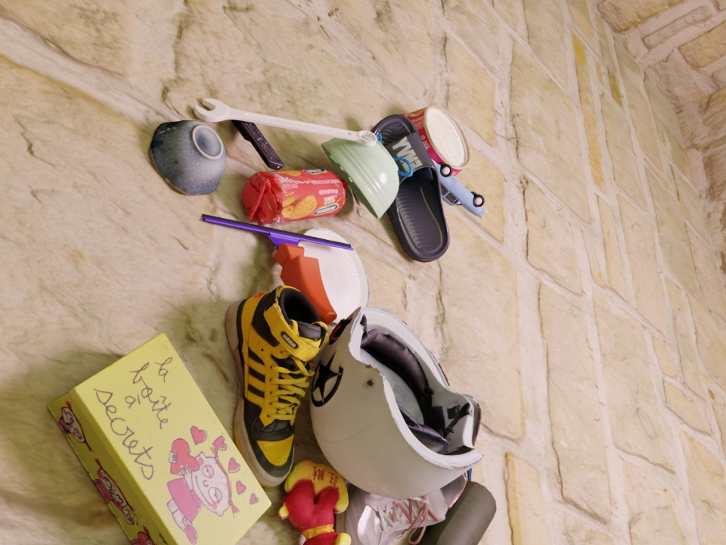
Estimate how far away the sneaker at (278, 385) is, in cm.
83.6
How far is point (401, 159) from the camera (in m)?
1.170
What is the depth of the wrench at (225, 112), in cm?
101.5
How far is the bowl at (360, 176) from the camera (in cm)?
110.3
